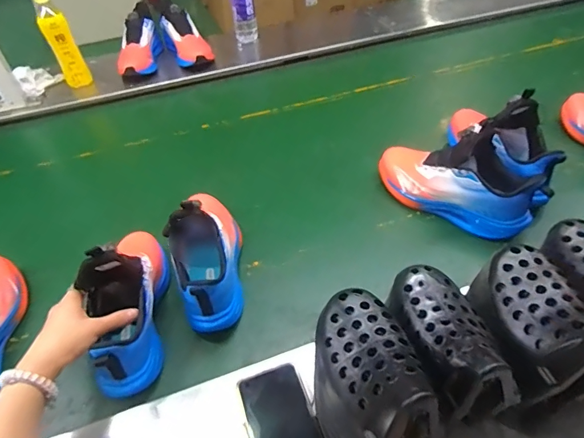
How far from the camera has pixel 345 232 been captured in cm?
73.2

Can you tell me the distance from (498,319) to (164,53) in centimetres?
111.6

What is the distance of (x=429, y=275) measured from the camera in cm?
42.2

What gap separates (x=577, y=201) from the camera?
762 millimetres

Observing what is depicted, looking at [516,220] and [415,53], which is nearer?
[516,220]

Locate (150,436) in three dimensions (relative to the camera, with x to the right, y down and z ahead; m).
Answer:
(-0.163, 0.251, 0.470)

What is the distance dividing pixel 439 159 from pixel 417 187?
2.42 inches

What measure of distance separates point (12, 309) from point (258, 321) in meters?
0.36

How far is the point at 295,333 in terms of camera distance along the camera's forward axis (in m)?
0.58

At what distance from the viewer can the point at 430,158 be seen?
27.76 inches

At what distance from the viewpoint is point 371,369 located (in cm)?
34.6

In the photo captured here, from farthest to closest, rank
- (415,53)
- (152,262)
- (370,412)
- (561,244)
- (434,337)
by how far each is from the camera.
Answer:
1. (415,53)
2. (152,262)
3. (561,244)
4. (434,337)
5. (370,412)

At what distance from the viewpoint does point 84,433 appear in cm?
48.6

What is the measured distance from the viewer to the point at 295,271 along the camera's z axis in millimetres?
659

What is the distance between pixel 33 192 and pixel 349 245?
0.66m

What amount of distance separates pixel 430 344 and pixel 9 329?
0.58 metres

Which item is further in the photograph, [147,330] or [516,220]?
[516,220]

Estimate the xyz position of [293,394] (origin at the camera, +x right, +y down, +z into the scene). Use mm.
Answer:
(2, 206, 475)

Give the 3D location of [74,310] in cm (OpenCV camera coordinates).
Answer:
(-26.1, 11.0, 48.8)

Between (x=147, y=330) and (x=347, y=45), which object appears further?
(x=347, y=45)

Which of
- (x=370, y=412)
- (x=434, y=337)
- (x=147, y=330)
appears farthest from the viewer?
(x=147, y=330)

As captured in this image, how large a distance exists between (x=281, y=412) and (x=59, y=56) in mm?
979

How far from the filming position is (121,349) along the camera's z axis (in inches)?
18.68
